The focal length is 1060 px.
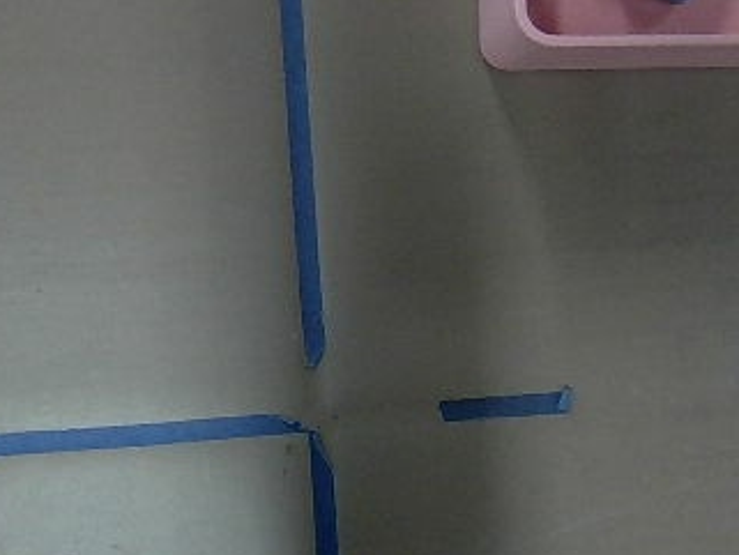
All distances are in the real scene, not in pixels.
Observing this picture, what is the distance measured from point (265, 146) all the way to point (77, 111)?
0.086 metres

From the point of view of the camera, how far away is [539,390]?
1.635ft

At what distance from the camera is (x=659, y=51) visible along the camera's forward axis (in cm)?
42.4

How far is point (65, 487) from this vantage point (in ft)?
1.564

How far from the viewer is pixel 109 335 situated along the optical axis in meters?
0.476

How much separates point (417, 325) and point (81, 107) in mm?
181

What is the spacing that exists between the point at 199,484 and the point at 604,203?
0.744 ft

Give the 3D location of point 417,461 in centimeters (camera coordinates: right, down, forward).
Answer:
(2.2, 8.5, 49.3)

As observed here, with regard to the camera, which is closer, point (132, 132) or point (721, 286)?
point (132, 132)

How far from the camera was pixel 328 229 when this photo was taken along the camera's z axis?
1.592 feet

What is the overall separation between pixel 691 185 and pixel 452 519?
7.50 inches

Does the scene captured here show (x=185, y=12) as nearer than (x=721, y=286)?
Yes

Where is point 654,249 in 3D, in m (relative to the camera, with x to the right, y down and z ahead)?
(0.132, -0.013, 0.502)

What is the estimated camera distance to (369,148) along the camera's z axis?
486 mm

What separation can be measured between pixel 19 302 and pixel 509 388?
0.227 metres

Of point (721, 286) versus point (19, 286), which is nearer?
point (19, 286)

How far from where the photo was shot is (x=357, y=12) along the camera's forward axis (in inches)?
19.03

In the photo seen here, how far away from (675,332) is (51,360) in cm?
28.8

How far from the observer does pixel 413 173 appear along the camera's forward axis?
0.488 m

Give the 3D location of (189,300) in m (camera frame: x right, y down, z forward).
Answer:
(-0.082, 0.010, 0.480)

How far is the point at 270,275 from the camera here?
483 millimetres
